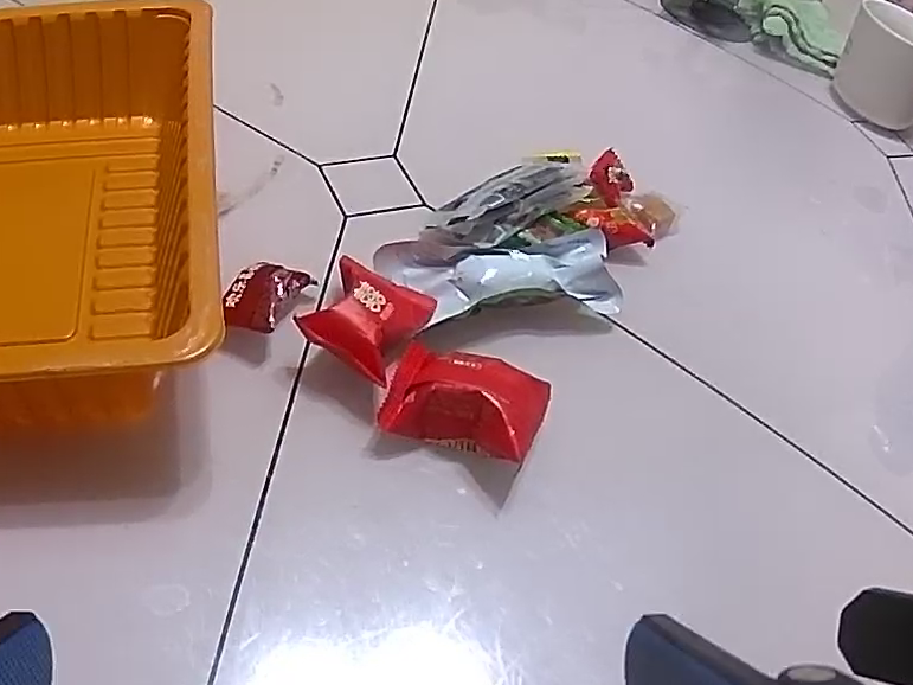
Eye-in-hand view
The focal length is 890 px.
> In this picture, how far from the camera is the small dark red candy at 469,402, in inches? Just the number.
13.5
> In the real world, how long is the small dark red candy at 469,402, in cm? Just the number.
6.3
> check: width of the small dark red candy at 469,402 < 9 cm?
Yes
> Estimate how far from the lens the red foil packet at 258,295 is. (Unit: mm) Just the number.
387
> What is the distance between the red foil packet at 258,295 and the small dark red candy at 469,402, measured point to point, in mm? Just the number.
108
